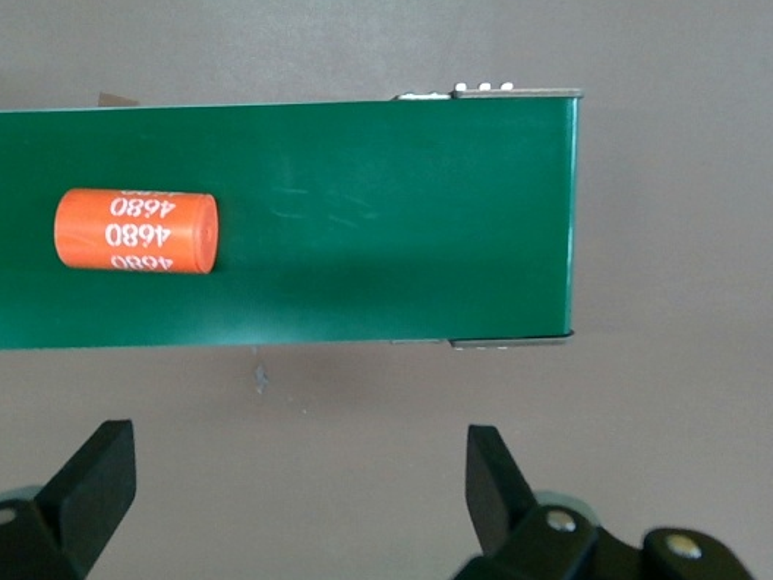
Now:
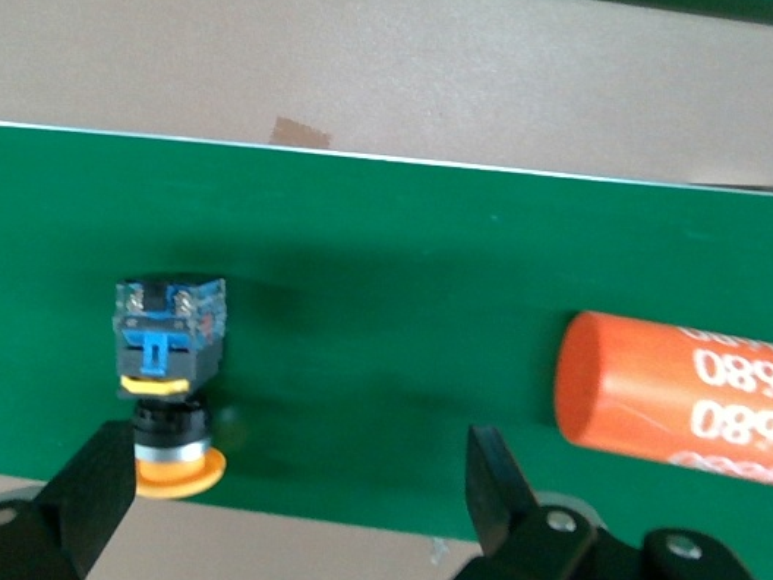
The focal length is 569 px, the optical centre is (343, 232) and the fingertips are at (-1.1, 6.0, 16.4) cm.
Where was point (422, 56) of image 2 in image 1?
[192, 39]
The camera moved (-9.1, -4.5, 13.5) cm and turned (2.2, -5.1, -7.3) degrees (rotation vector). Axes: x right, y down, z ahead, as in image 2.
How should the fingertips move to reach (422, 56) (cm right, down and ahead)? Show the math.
In image 1: (192, 39)
Lens distortion: small
Without the rotation = (192, 39) rotated by (-2.2, 5.1, 7.3) degrees = (270, 52)
Disparity in x = 270 − 422 = -152 px
Pixels from centre = 270 − 343 = -73 px
Depth = (focal length × move right − pixels from centre × move ahead) ÷ disparity = (569 × (-9.1) − (-73) × 13.5) ÷ (-152) = (-5177.9 − (-985.5)) ÷ (-152) = -4192.4 ÷ (-152) = 27.6 cm
Right of the camera = (x − centre x) × depth ÷ focal length = (422 − 343) × 27.6 ÷ 569 = 3.8 cm
Down from the camera = (y − centre y) × depth ÷ focal length = (56 − 232) × 27.6 ÷ 569 = -8.5 cm
Offset = (right, down, depth) − fingertips = (3.8, -8.5, 27.6) − (-1.1, 6.0, 16.4) = (4.9, -14.5, 11.2) cm
Between the fingers? no
